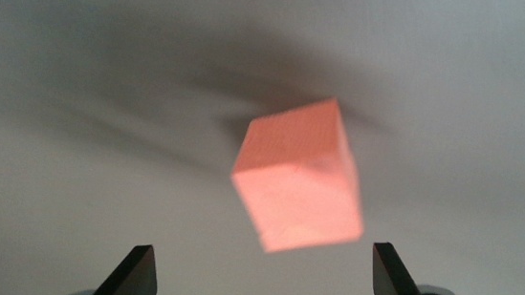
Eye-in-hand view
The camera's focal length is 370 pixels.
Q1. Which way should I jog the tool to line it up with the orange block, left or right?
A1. right

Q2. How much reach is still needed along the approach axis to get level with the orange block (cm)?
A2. about 4 centimetres

